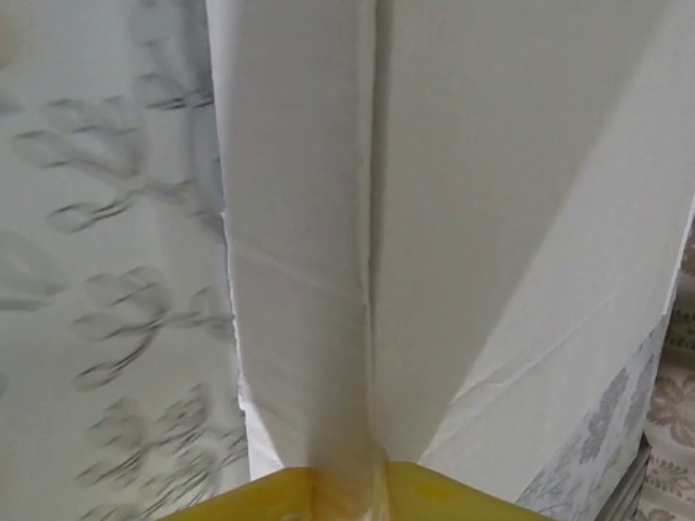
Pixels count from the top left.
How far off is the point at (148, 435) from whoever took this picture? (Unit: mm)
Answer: 89 mm
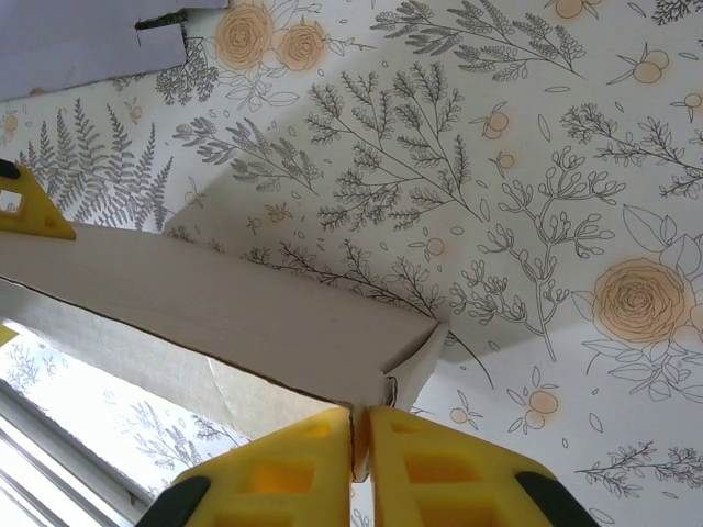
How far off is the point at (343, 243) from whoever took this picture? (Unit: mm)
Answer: 243 mm
